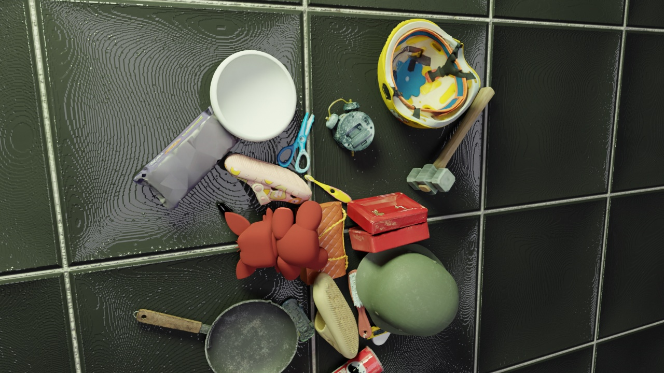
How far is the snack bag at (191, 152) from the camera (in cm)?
93.5
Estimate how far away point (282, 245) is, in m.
0.935
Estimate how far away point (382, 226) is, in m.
1.042
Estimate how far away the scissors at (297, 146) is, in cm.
104.3
